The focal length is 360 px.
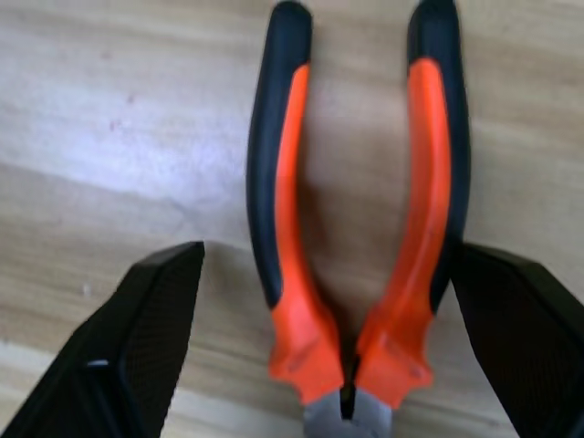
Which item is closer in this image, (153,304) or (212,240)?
(153,304)

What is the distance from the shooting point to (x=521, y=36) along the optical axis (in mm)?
103

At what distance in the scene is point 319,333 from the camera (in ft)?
0.304

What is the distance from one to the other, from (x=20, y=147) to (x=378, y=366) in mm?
126

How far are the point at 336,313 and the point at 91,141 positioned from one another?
0.093 meters

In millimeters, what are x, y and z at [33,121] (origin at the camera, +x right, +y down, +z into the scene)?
(-80, -31, 112)

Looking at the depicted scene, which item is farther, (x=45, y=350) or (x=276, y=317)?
(x=45, y=350)

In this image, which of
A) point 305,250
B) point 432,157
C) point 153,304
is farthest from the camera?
point 305,250

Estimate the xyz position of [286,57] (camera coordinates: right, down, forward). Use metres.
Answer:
(0.000, -0.039, 0.087)

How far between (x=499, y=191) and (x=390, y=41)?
0.179 ft

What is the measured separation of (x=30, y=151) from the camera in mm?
113

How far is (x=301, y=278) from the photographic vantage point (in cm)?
9.1

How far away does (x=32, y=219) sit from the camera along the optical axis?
0.115 meters

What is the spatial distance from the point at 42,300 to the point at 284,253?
0.287ft

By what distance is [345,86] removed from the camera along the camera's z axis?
4.10 inches

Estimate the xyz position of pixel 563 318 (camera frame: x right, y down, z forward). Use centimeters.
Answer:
(4.7, 1.7, 6.1)

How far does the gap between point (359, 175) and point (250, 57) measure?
4.8 cm

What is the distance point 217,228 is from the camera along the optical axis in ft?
0.370

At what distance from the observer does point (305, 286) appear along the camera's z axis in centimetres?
9.2

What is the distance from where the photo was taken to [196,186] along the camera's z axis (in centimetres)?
11.2

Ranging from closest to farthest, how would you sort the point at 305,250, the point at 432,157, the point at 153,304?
the point at 153,304 → the point at 432,157 → the point at 305,250

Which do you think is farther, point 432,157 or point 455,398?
point 455,398

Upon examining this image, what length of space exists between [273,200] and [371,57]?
0.173 ft
